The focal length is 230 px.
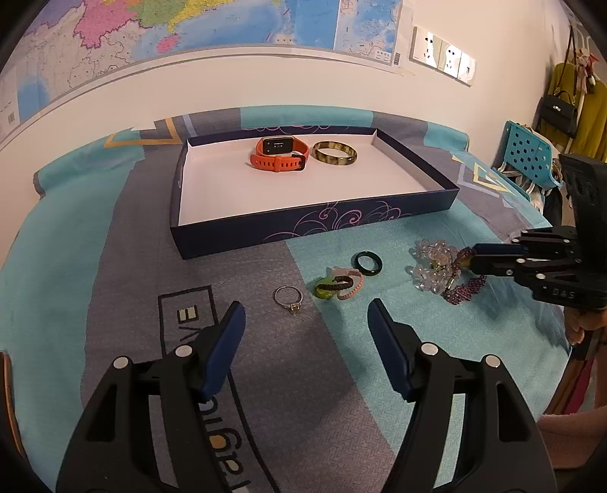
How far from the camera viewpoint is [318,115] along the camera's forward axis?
14.47 inches

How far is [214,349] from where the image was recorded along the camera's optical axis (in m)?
0.075

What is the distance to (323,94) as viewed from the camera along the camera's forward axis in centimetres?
36.1

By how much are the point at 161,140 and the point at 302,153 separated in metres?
0.232

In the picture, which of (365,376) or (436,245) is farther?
(436,245)

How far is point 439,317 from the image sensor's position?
0.146 metres

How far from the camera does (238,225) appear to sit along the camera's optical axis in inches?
6.19

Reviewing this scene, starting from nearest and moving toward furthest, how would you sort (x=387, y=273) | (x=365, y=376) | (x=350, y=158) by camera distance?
(x=365, y=376)
(x=387, y=273)
(x=350, y=158)

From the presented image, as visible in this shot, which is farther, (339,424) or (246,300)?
(246,300)

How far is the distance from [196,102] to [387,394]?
0.430m

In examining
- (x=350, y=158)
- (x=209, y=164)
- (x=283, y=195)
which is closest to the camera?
(x=283, y=195)

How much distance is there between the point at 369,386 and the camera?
0.111 m

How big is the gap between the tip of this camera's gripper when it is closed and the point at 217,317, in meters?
0.055

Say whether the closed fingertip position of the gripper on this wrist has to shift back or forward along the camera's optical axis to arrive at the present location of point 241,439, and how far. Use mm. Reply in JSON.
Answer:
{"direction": "back", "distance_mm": 48}

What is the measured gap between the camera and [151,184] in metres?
0.226

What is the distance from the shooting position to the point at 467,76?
38.1cm

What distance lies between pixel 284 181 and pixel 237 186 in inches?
2.00

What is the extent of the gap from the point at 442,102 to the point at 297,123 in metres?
0.399

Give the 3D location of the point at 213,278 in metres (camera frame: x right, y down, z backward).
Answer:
(-0.064, 0.024, -0.152)

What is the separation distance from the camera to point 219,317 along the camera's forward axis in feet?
0.435

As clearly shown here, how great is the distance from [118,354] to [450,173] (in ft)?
1.570

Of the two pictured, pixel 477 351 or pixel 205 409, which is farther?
pixel 477 351

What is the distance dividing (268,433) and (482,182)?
0.488 m

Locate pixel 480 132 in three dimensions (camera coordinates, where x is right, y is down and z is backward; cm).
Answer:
(57.5, -36.9, -54.0)

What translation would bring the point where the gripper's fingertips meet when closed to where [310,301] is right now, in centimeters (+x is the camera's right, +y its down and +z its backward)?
(0.3, 0.3, -1.8)

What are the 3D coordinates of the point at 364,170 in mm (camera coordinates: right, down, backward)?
(77, -97, -287)

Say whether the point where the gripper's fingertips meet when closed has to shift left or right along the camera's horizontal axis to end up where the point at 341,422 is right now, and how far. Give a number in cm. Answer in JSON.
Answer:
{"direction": "right", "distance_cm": 1.9}
